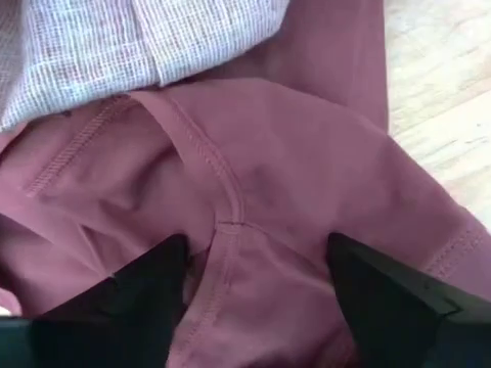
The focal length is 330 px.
Query: To blur out the part of the striped cloth located at 6,60 for privacy, which half of the image should I blur, left or right?
Result: Left
Query: Measuring x from the photo's centre, increasing to the left, is the striped cloth located at 6,60's horizontal error negative or positive?
Result: Positive
